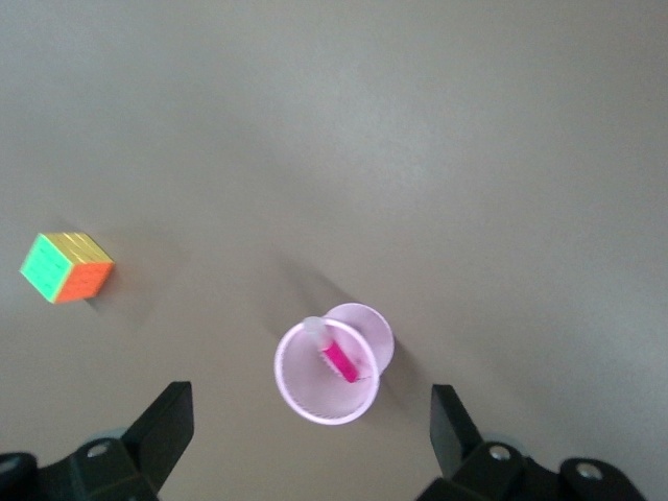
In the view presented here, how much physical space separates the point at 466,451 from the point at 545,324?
0.304 meters

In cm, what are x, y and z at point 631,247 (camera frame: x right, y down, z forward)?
(25.6, -0.6, 34.8)

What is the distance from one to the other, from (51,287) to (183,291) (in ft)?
0.490

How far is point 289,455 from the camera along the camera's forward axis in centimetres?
45.8

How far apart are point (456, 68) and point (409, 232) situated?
0.161 meters

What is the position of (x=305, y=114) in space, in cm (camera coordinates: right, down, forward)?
(-3.3, -14.9, 42.8)

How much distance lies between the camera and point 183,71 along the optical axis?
468mm

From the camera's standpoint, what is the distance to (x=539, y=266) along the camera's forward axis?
37.1 cm

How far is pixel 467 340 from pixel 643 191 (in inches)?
7.87

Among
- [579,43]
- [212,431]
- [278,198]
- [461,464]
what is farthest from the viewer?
[212,431]

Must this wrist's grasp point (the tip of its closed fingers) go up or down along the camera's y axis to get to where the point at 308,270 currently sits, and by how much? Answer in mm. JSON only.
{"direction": "up", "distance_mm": 45}

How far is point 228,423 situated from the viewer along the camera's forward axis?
47.9 cm

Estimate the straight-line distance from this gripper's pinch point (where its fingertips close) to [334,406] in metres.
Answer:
0.212

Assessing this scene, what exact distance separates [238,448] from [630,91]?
21.14 inches

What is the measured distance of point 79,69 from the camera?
1.677 ft

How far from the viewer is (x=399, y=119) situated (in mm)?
400

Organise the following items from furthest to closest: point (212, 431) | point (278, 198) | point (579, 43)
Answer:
point (212, 431)
point (278, 198)
point (579, 43)

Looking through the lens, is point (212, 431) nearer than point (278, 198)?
No

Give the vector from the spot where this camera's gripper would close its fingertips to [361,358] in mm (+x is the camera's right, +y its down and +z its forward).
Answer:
(36, 45, 254)

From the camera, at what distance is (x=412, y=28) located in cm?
39.0

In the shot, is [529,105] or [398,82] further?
[398,82]

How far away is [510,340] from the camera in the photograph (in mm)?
382

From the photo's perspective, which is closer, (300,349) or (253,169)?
(300,349)

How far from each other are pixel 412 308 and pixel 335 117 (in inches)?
8.33

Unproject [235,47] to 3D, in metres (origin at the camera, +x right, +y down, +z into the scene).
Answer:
(-0.113, -0.231, 0.447)

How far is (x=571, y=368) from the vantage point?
1.209ft

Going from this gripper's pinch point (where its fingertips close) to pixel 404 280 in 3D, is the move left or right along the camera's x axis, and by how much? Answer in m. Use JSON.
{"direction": "right", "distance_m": 0.078}
